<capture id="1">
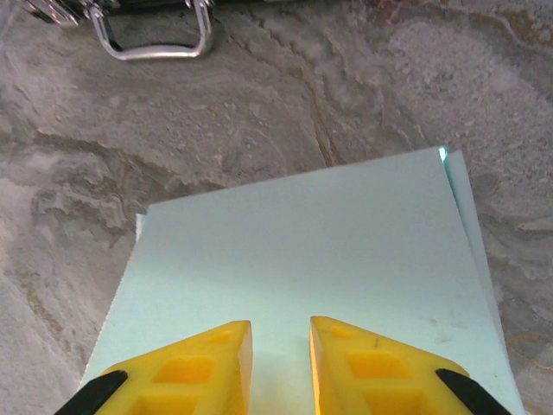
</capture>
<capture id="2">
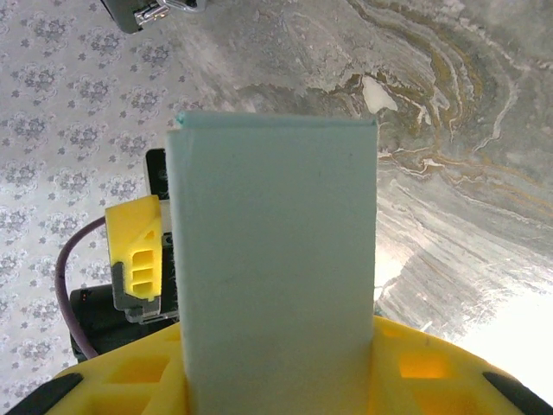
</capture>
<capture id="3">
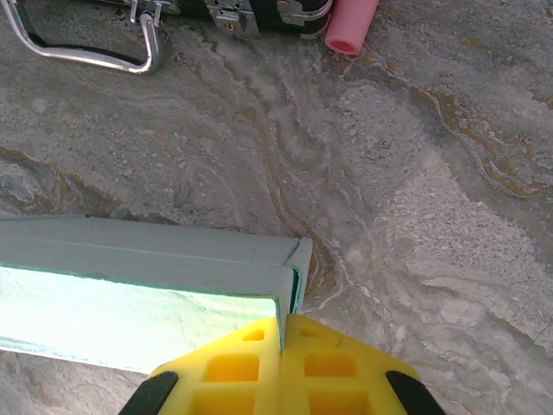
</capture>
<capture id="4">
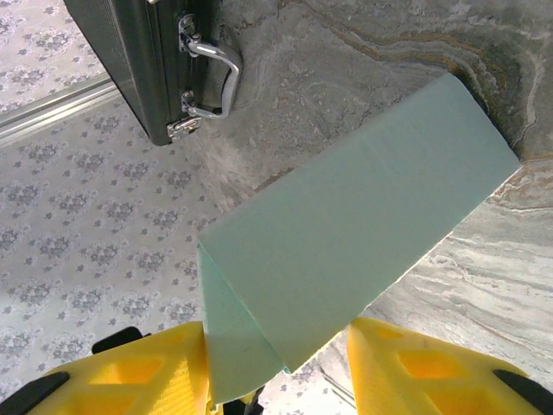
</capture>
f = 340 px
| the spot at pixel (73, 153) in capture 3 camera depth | 230 mm |
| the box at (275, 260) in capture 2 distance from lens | 63 mm |
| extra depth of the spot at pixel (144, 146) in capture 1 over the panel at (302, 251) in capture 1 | 109 mm |
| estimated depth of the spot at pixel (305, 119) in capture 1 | 203 mm |
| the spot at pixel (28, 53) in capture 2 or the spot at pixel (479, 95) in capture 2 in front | the spot at pixel (479, 95) in capture 2 |
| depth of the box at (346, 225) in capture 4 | 94 mm |
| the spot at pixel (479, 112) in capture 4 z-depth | 112 mm |
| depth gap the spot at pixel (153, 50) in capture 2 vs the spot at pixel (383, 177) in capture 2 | 440 mm |
